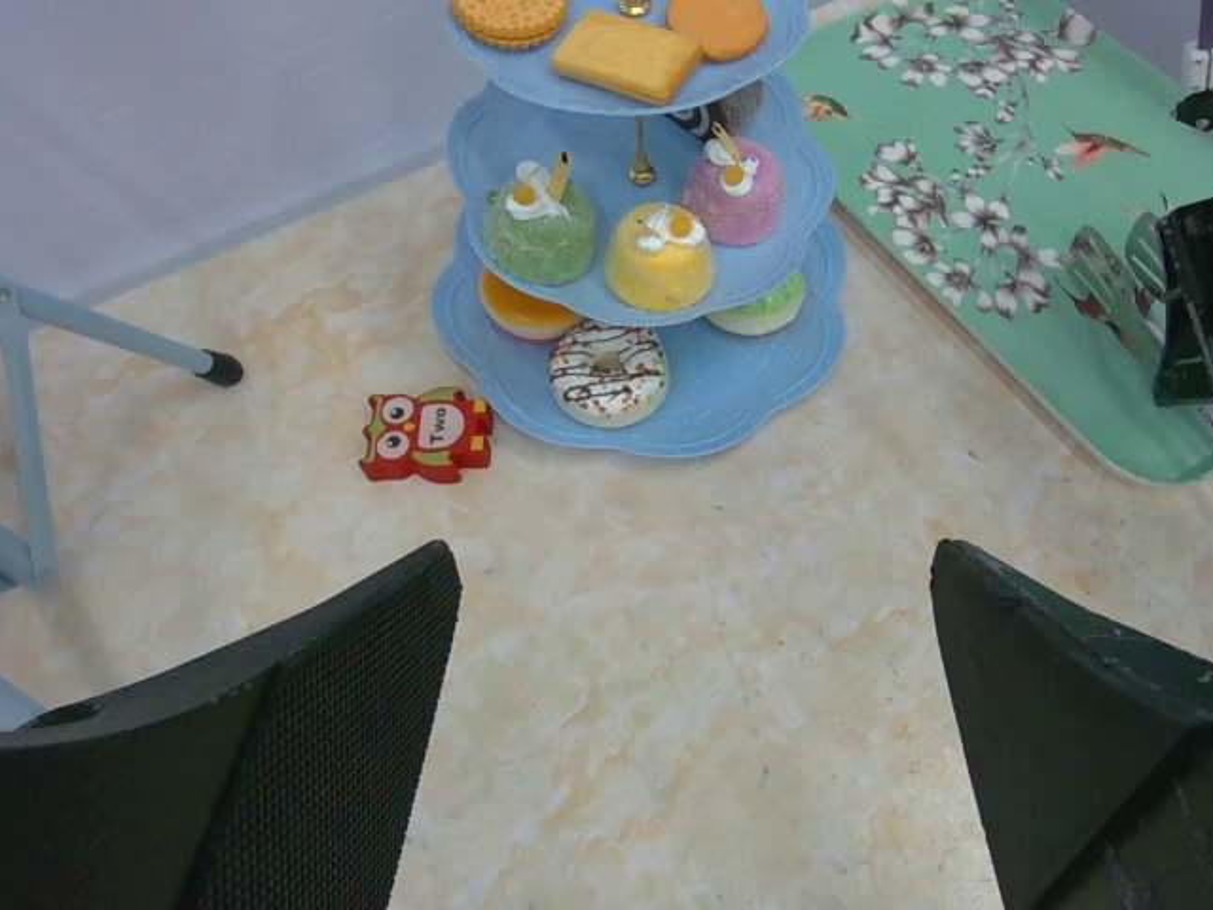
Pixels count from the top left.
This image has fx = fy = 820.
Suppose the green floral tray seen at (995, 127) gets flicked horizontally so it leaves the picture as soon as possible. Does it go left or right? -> right
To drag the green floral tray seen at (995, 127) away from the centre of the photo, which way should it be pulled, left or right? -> right
